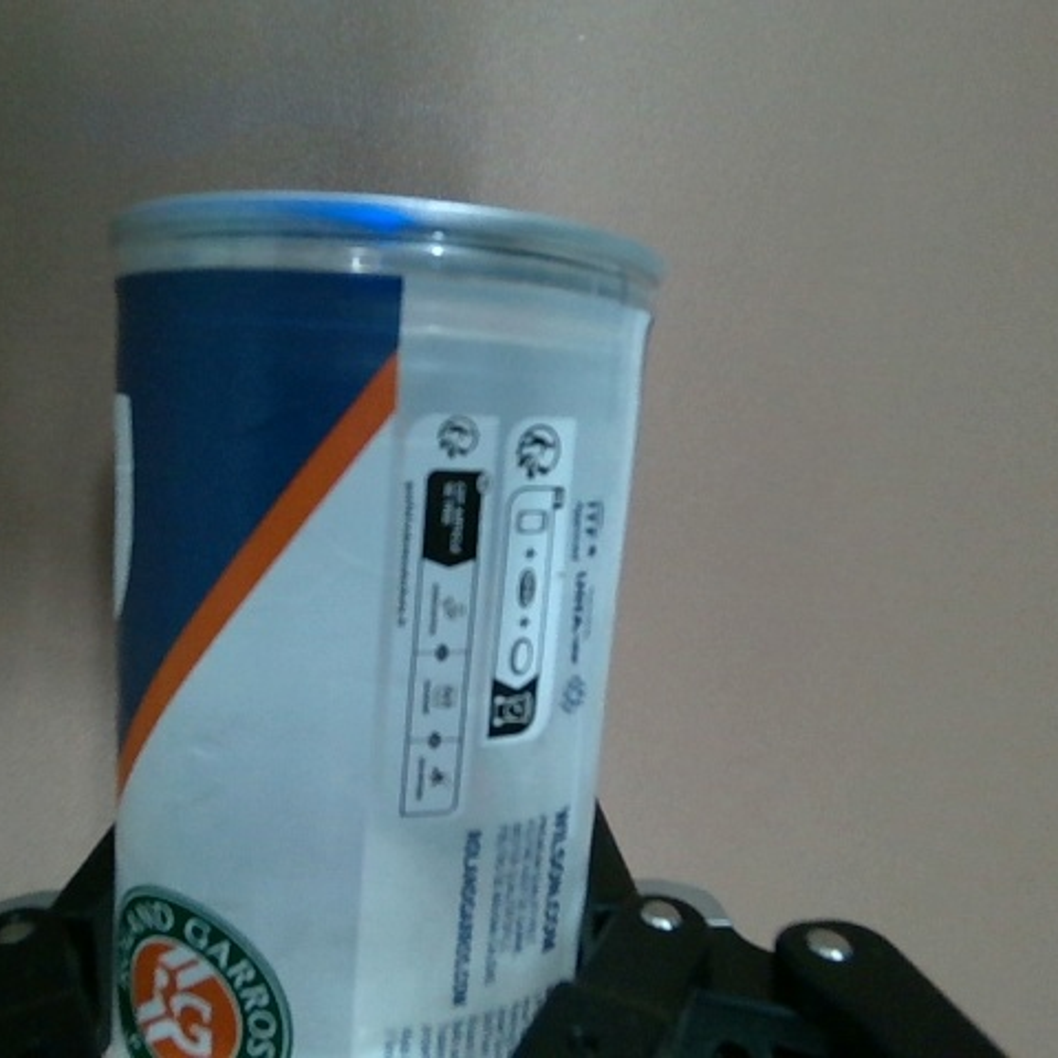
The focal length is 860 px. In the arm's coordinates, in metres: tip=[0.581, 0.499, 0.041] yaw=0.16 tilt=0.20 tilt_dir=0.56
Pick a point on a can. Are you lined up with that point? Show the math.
Can: pixel (378, 395)
Where the gripper would land: (363, 842)
Gap right in the picture ≈ -0.006 m
Gap up in the picture ≈ 0.077 m
Picture right, in the arm's axes = (cos(yaw), sin(yaw)) = (cos(0.16), sin(0.16)) = (0.987, 0.159)
Picture up, in the arm's axes = (-sin(yaw), cos(yaw)) = (-0.159, 0.987)
Move = gap right * picture right + gap up * picture up = -0.006 * (0.987, 0.159) + 0.077 * (-0.159, 0.987) = (-0.018, 0.075) m
Target = tip + move = (0.581, 0.499) + (-0.018, 0.075) = (0.563, 0.574) m
Distance to move = sqrt((-0.018)^2 + 0.075^2) = 0.077 m
Lined up (within 0.02 m)? 0.077 >= 0.02, so no
